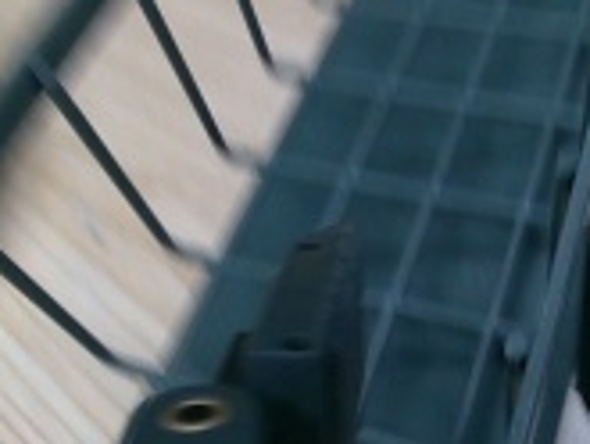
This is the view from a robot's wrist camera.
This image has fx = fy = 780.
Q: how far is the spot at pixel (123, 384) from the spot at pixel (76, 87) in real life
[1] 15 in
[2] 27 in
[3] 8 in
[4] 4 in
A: 4
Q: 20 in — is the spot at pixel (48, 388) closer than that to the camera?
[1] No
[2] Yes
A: 2
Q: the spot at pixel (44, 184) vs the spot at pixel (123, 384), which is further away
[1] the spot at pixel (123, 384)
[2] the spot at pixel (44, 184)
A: 2
